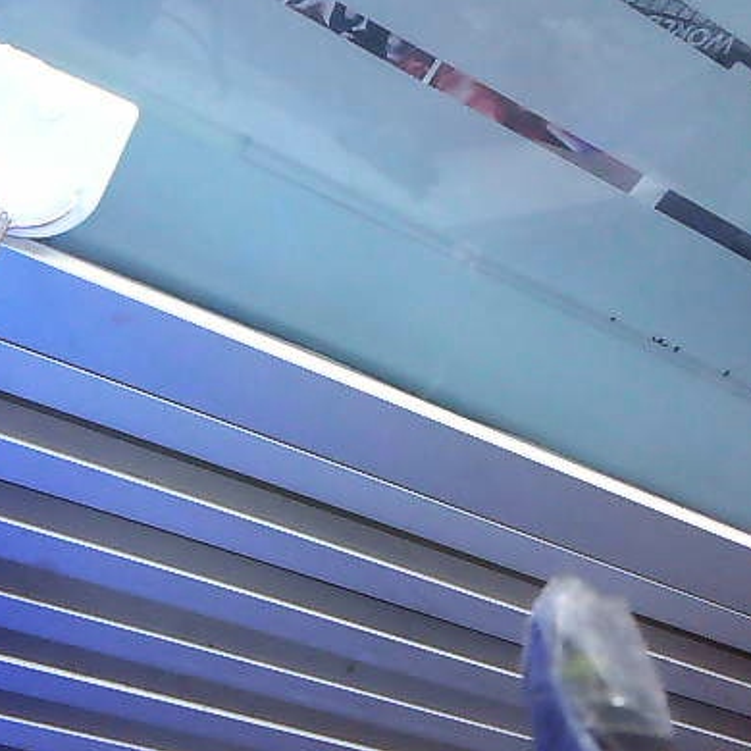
[request] Which direction, left or right, aligns the end effector with the white hook?
(A) right
(B) left
[reply] B
[request] Determine if the end effector, advanced 3.7in along its pointing direction, would still be short of the white hook.
(A) No
(B) Yes
[reply] B
